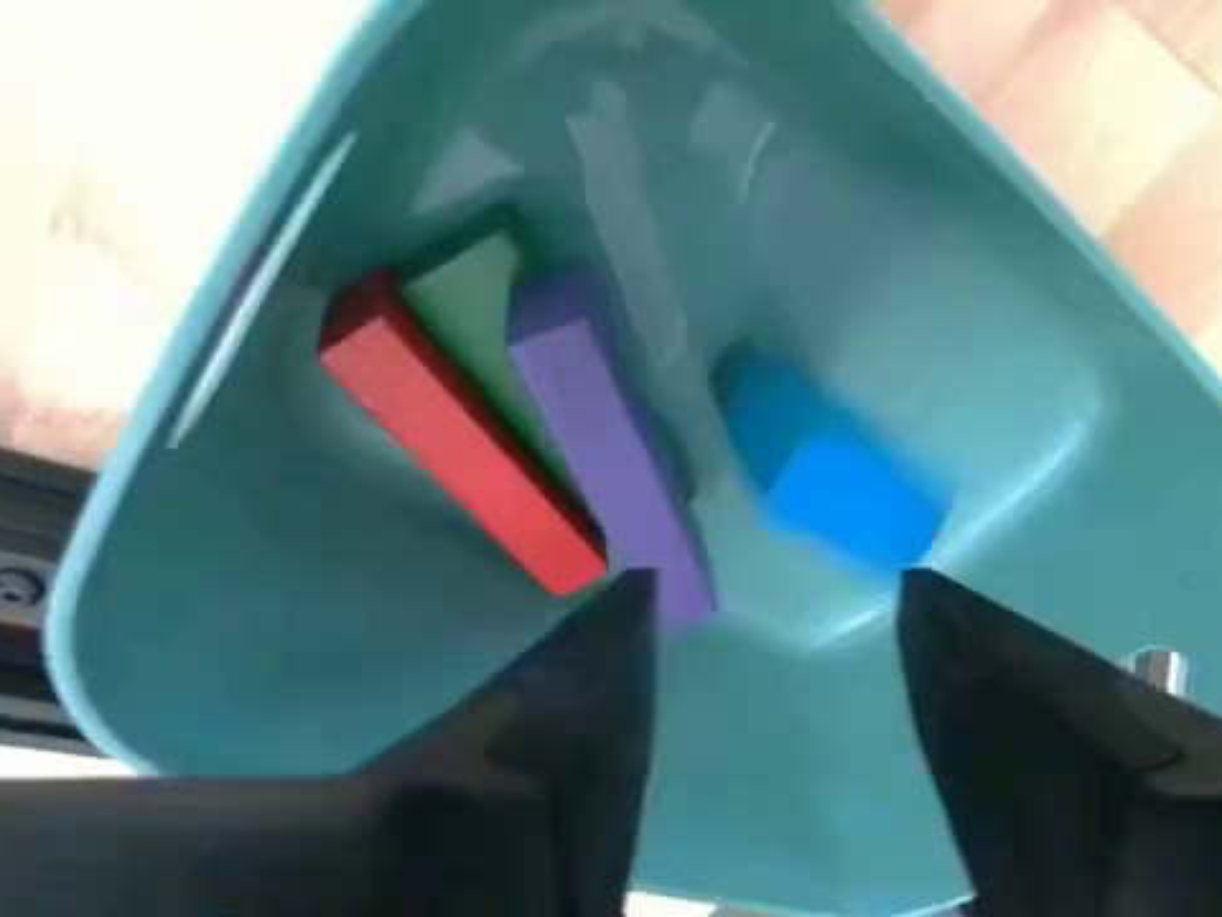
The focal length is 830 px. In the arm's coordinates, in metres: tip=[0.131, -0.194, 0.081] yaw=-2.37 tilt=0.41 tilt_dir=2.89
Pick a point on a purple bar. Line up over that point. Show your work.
Purple bar: pixel (612, 436)
Where the gripper would land: (650, 300)
Gap right in the picture ≈ -0.014 m
Gap up in the picture ≈ -0.010 m
Picture right, in the arm's axes = (cos(yaw), sin(yaw)) = (cos(-2.37), sin(-2.37)) = (-0.717, -0.697)
Picture up, in the arm's axes = (-sin(yaw), cos(yaw)) = (0.697, -0.717)
Move = gap right · picture right + gap up · picture up = -0.014 · (-0.717, -0.697) + (-0.010) · (0.697, -0.717) = (0.003, 0.017) m
New position = tip + move = (0.131, -0.194) + (0.003, 0.017) = (0.134, -0.177) m
Distance to move = √(0.003² + 0.017²) = 0.017 m
Already lined up (within 0.02 m)? 0.017 < 0.02, so yes
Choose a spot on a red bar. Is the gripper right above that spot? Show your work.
Red bar: pixel (459, 436)
Where the gripper would land: (650, 300)
Gap right in the picture ≈ -0.042 m
Gap up in the picture ≈ -0.012 m
Picture right, in the arm's axes = (cos(yaw), sin(yaw)) = (cos(-2.37), sin(-2.37)) = (-0.717, -0.697)
Picture up, in the arm's axes = (-sin(yaw), cos(yaw)) = (0.697, -0.717)
Move = gap right · picture right + gap up · picture up = -0.042 · (-0.717, -0.697) + (-0.012) · (0.697, -0.717) = (0.022, 0.038) m
New position = tip + move = (0.131, -0.194) + (0.022, 0.038) = (0.153, -0.156) m
Distance to move = √(0.022² + 0.038²) = 0.044 m
Lined up (within 0.02 m)? 0.044 ≥ 0.02, so no
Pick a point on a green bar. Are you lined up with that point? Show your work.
Green bar: pixel (479, 291)
Where the gripper would land: (650, 300)
Gap right in the picture ≈ -0.034 m
Gap up in the picture ≈ 0.011 m
Picture right, in the arm's axes = (cos(yaw), sin(yaw)) = (cos(-2.37), sin(-2.37)) = (-0.717, -0.697)
Picture up, in the arm's axes = (-sin(yaw), cos(yaw)) = (0.697, -0.717)
Move = gap right · picture right + gap up · picture up = -0.034 · (-0.717, -0.697) + 0.011 · (0.697, -0.717) = (0.032, 0.016) m
New position = tip + move = (0.131, -0.194) + (0.032, 0.016) = (0.163, -0.178) m
Distance to move = √(0.032² + 0.016²) = 0.036 m
Lined up (within 0.02 m)? 0.036 ≥ 0.02, so no
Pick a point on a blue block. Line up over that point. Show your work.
Blue block: pixel (828, 472)
Where the gripper would land: (650, 300)
Gap right in the picture ≈ 0.037 m
Gap up in the picture ≈ -0.038 m
Picture right, in the arm's axes = (cos(yaw), sin(yaw)) = (cos(-2.37), sin(-2.37)) = (-0.717, -0.697)
Picture up, in the arm's axes = (-sin(yaw), cos(yaw)) = (0.697, -0.717)
Move = gap right · picture right + gap up · picture up = 0.037 · (-0.717, -0.697) + (-0.038) · (0.697, -0.717) = (-0.053, 0.001) m
New position = tip + move = (0.131, -0.194) + (-0.053, 0.001) = (0.078, -0.193) m
Distance to move = √((-0.053)² + 0.001²) = 0.053 m
Already lined up (within 0.02 m)? 0.053 ≥ 0.02, so no
